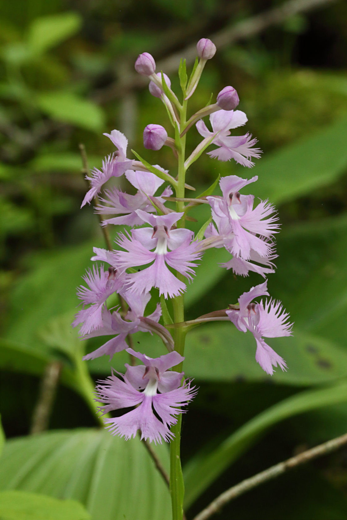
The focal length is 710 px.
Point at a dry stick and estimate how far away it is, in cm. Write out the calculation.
Pixel: (123, 301)
Edge pixels: (81, 143), (167, 483)
Span in the image = sqrt((167 - 81)^2 + (483 - 143)^2) = 351 px
True span ≈ 13.6 cm
Depth = focal length * true span / span in the image = 710 * 13.6 / 351 = 27.5 cm
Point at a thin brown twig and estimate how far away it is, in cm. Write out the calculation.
Pixel: (46, 398)
Edge pixels: (36, 434), (55, 361)
Span in the image = sqrt((55 - 36)^2 + (434 - 361)^2) = 75 px
True span ≈ 4.0 cm
Depth = focal length * true span / span in the image = 710 * 4.0 / 75 = 37.9 cm
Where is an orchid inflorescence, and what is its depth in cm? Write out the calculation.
Pixel: (173, 253)
Edge pixels: (145, 438), (204, 38)
Span in the image = sqrt((204 - 145)^2 + (438 - 38)^2) = 404 px
True span ≈ 12.8 cm
Depth = focal length * true span / span in the image = 710 * 12.8 / 404 = 22.5 cm
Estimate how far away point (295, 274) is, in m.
0.49
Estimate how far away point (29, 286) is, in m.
0.49
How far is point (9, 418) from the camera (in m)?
0.42
